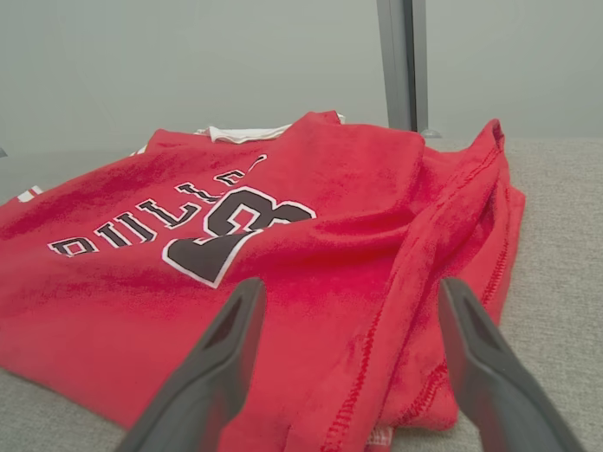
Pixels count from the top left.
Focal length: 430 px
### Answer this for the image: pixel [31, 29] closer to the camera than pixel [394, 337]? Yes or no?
no

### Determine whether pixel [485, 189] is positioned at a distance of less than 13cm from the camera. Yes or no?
no

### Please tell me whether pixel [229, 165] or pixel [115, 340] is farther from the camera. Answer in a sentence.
Given pixel [229, 165] and pixel [115, 340], the farther one from the lens is pixel [229, 165].

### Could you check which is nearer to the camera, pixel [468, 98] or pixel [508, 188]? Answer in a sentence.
Of pixel [468, 98] and pixel [508, 188], the lower depth value goes to pixel [508, 188].

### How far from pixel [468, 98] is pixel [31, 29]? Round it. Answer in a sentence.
The distance separating pixel [31, 29] and pixel [468, 98] is roughly 80cm.

